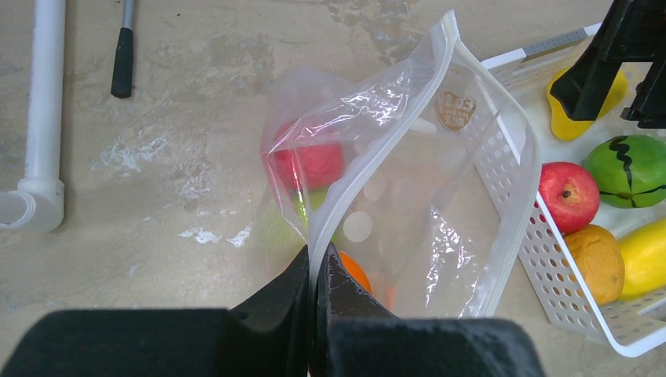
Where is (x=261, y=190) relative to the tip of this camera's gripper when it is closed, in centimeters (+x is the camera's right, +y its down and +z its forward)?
(-7.5, -2.6, 21.4)

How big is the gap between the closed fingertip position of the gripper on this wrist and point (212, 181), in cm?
24.8

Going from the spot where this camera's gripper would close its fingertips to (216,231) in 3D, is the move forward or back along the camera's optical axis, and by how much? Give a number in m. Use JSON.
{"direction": "forward", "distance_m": 0.200}

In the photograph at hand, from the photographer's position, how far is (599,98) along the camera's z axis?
285 millimetres

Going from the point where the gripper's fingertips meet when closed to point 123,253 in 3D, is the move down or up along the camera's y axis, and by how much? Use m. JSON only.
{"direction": "down", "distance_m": 0.037}

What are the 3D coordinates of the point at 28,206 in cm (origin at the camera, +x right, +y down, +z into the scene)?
(-26.7, 1.3, 28.8)

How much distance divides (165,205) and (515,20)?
0.50 meters

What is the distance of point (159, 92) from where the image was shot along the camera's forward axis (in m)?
0.37

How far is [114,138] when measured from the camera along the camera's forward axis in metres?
0.36

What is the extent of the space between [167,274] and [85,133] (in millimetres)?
175

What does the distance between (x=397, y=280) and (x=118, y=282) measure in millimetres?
276

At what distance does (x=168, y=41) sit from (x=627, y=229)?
23.03 inches

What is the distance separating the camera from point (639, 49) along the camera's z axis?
25.7cm

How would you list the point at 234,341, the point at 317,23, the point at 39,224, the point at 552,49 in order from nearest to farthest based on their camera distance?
1. the point at 234,341
2. the point at 39,224
3. the point at 552,49
4. the point at 317,23

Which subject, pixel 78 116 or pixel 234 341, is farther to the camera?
pixel 78 116

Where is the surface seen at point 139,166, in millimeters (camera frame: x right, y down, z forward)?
(-210, -27, 353)

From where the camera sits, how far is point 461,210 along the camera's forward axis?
1.248ft

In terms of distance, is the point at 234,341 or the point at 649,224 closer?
the point at 234,341

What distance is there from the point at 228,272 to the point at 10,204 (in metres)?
0.18

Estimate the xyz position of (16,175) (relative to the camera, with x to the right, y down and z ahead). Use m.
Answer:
(-0.324, -0.016, 0.337)

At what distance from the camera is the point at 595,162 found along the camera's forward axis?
1.196 ft

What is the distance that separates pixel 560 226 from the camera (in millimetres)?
328

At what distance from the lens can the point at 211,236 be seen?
347 mm

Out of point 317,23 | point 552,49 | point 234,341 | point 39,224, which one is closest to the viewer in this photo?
point 234,341

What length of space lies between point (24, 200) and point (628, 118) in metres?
0.51

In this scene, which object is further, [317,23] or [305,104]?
[317,23]

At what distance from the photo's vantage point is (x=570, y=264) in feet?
0.97
